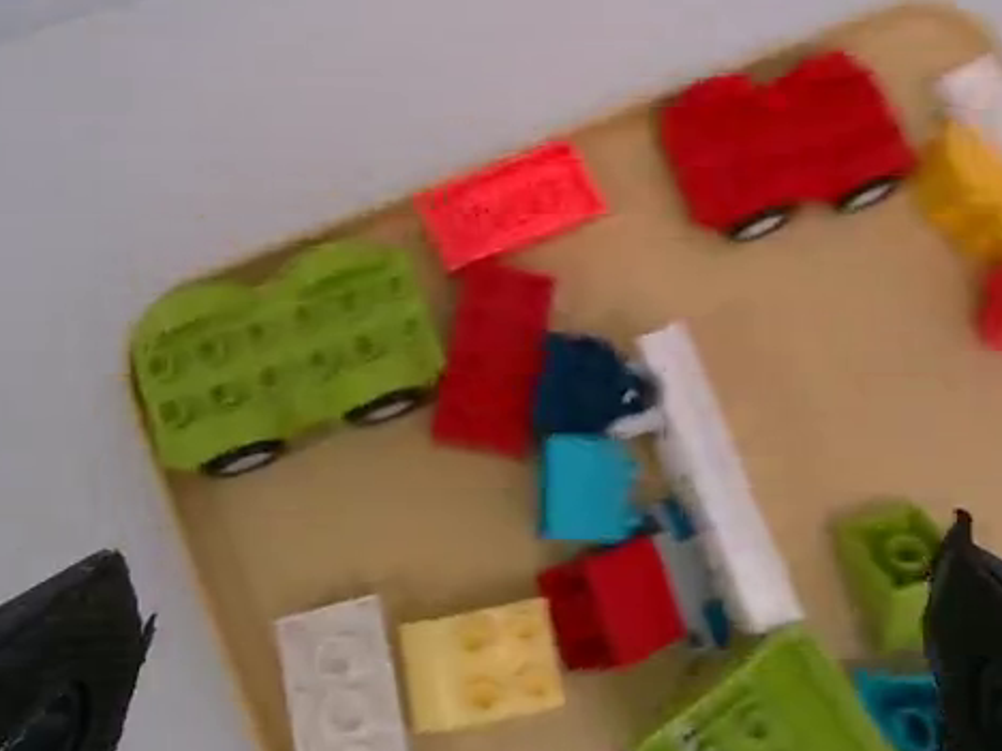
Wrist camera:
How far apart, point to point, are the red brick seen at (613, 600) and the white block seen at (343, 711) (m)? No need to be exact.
0.09 meters
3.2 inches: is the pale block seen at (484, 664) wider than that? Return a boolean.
false
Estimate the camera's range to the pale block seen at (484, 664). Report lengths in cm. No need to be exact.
26 centimeters or so.
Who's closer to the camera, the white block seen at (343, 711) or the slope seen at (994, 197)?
The white block, I think.
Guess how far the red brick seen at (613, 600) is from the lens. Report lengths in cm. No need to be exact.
26 centimeters or so.
